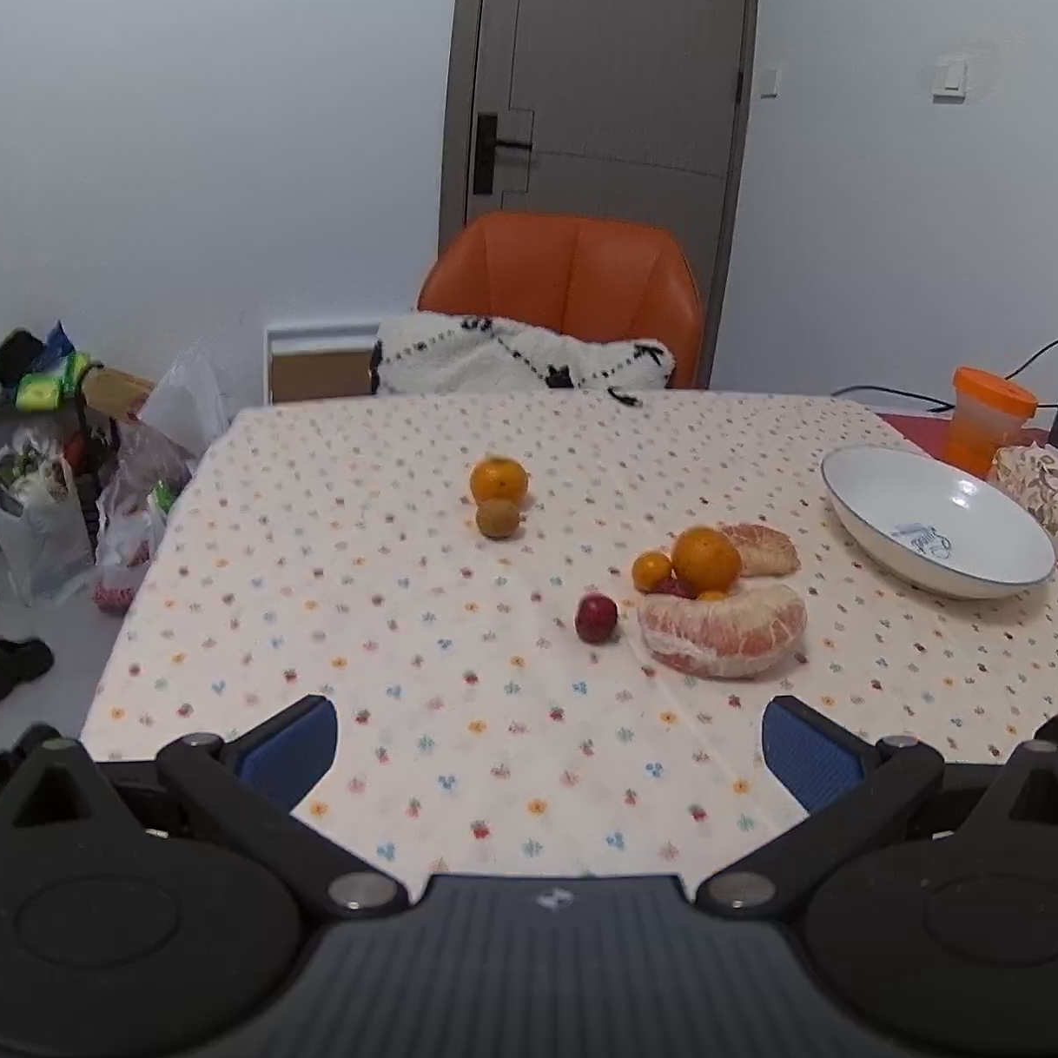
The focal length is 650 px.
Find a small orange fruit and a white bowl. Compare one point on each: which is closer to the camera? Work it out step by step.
Small orange fruit: pixel (706, 558), depth: about 34.1 cm
White bowl: pixel (938, 526), depth: about 45.0 cm
Depths: 34.1 < 45.0
Answer: small orange fruit
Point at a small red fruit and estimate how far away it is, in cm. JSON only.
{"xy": [595, 620], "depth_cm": 31.3}
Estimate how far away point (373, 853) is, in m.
0.210
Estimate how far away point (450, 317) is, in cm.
92.6
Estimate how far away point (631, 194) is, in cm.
158.3
